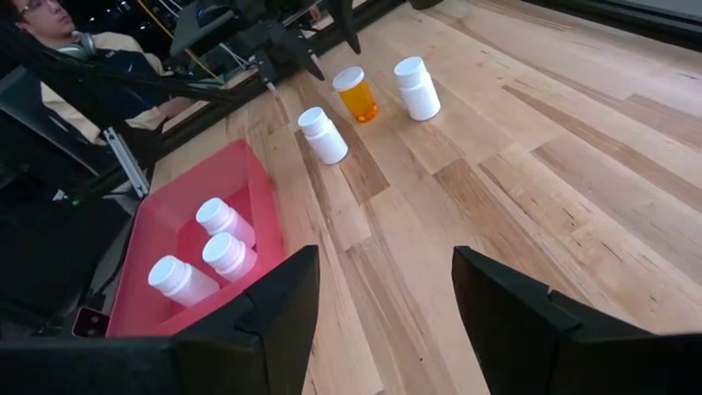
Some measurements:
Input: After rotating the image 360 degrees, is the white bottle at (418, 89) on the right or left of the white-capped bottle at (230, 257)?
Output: Right.
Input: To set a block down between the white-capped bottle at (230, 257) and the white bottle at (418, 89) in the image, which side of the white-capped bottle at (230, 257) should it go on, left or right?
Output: Right.
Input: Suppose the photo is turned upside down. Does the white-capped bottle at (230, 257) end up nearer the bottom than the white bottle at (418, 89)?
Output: No.
